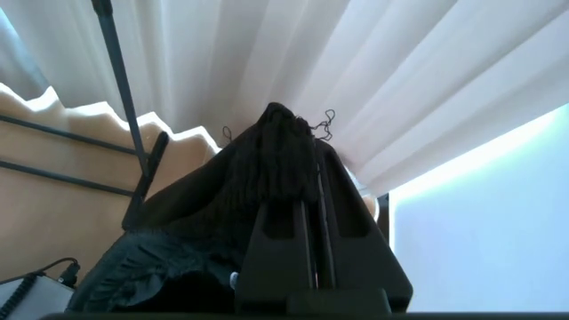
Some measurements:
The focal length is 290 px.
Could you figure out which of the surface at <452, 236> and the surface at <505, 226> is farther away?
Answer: surface at <452, 236>
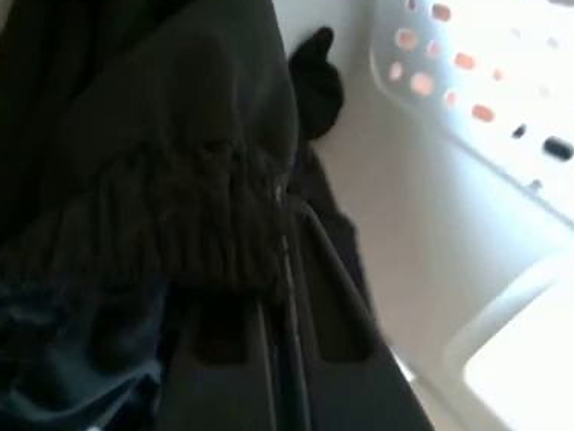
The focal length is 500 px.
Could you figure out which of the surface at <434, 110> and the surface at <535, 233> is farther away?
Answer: surface at <434, 110>
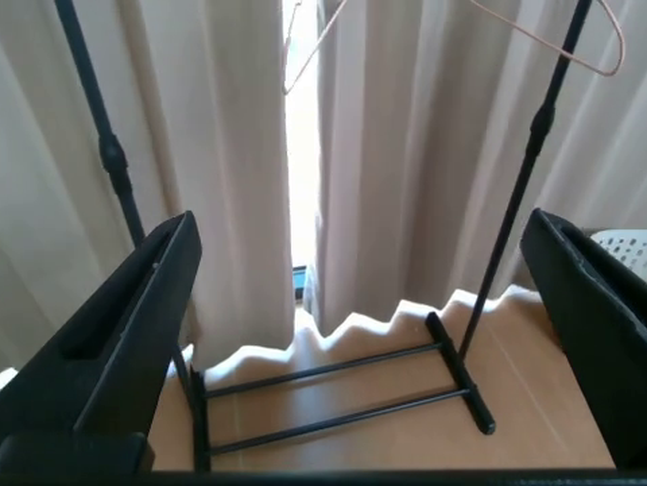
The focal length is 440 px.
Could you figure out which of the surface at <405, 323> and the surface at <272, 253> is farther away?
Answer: surface at <405, 323>
